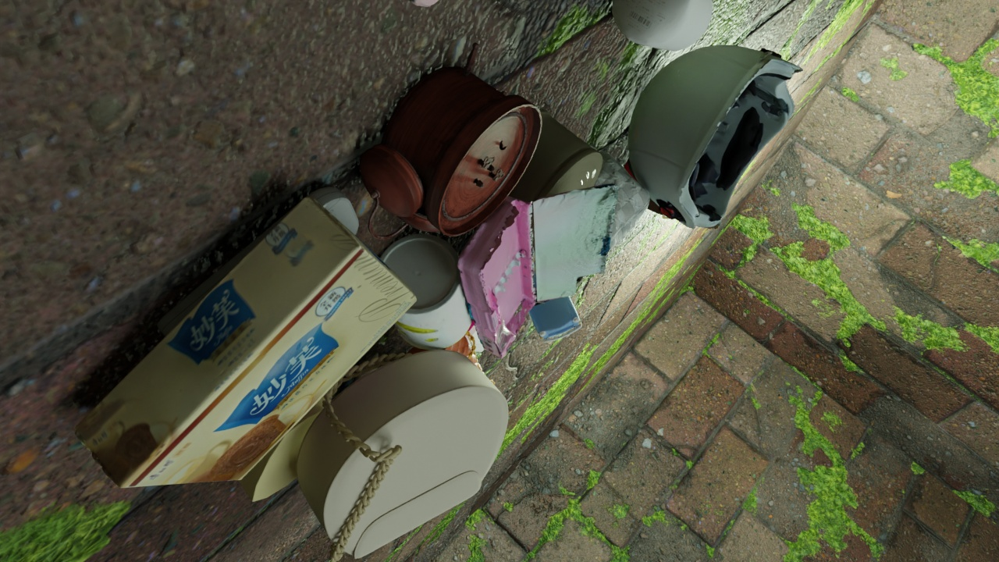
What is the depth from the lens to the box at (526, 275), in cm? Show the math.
Opposite edges: (469, 311), (615, 186)
True size parallel to the image plane ≈ 18.8 cm
Apparent size = √((615 - 469)² + (311 - 186)²) = 192 px
Focal length ≈ 720 px
Distance from the camera = focal length · true size / apparent size = 720 · 18.8 / 192 = 70.5 cm
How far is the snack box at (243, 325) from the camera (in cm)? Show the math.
Opposite edges: (116, 485), (360, 241)
True size parallel to the image plane ≈ 24.5 cm
Apparent size = √((360 - 116)² + (485 - 241)²) = 345 px
Distance from the camera = focal length · true size / apparent size = 720 · 24.5 / 345 = 51.1 cm
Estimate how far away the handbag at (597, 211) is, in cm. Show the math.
Opposite edges: (534, 272), (648, 194)
True size parallel to the image plane ≈ 17.4 cm
Apparent size = √((648 - 534)² + (272 - 194)²) = 138 px
Distance from the camera = focal length · true size / apparent size = 720 · 17.4 / 138 = 90.8 cm
